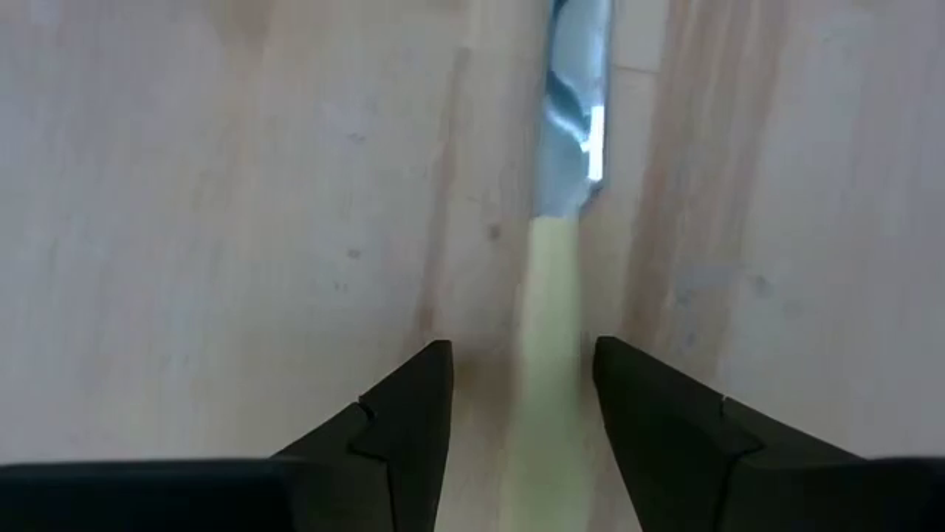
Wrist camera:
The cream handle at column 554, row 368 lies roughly 0.3 inches from the fingertips.
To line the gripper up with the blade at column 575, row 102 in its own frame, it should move 0.5 inches to the right and 2.1 inches up.
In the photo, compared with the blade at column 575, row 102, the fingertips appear lower.
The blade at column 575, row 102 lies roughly 2.3 inches from the fingertips.
